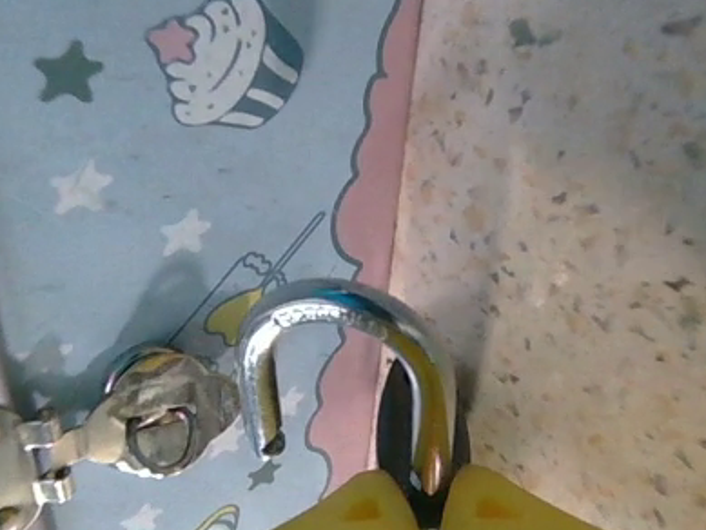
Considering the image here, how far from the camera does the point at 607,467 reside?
0.299 ft

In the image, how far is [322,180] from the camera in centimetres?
10.2

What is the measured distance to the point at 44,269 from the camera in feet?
0.28

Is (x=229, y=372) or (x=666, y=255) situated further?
(x=229, y=372)

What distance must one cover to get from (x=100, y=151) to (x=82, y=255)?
0.043 ft

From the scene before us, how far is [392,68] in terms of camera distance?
10.0 centimetres

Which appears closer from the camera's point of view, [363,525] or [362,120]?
[363,525]

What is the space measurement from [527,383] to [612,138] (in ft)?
0.13

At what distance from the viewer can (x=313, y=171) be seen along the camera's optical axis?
10.1 centimetres

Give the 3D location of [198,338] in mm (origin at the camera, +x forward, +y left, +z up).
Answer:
(102, 21, -10)

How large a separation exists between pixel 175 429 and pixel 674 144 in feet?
0.23

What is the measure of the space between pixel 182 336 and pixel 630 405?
6.0 centimetres

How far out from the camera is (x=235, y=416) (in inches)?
4.34

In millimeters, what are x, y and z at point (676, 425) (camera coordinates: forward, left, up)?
(80, -38, -19)

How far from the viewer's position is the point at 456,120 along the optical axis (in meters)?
0.10

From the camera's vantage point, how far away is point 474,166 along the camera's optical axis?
3.81 inches

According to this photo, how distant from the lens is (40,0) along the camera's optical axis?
0.234ft

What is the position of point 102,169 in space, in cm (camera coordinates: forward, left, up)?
(8.3, 2.8, 1.1)

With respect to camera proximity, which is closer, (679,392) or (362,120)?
(679,392)

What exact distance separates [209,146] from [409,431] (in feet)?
0.15

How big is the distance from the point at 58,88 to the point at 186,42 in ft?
0.05
